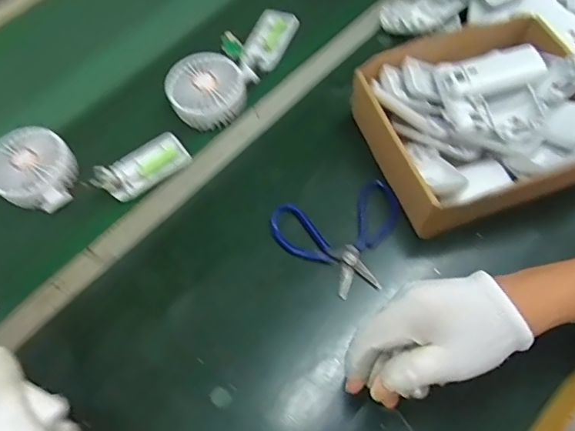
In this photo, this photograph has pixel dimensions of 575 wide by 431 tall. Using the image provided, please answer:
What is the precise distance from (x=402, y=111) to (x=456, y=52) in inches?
5.15

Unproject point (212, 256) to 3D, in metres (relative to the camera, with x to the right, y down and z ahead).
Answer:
(-0.076, 0.042, 0.494)

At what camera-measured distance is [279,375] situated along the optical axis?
44.5 centimetres

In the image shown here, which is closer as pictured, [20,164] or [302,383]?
[302,383]

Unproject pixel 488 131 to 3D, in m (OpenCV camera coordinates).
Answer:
(0.202, -0.084, 0.491)

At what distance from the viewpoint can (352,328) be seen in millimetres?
456

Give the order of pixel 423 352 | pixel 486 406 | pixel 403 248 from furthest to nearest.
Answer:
1. pixel 403 248
2. pixel 486 406
3. pixel 423 352

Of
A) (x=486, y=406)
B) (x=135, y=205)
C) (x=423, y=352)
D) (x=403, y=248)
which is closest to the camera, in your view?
(x=423, y=352)

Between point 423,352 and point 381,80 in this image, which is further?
point 381,80

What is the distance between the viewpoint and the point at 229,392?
44.0 cm

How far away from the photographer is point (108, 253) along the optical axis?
0.52 meters

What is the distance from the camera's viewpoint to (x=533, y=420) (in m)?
0.41

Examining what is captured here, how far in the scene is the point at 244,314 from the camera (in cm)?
47.1

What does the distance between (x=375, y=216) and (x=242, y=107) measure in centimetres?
20.5

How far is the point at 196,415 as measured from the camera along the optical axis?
1.422ft

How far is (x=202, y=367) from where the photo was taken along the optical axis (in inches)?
17.73

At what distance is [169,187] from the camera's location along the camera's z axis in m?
0.55

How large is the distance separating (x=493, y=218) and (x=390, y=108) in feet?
0.50

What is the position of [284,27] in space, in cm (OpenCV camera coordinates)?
(-0.4, -24.4, 63.0)

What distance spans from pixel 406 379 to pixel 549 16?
454 millimetres

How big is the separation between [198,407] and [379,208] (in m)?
0.26

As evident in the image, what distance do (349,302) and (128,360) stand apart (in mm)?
218

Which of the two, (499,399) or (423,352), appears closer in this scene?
(423,352)
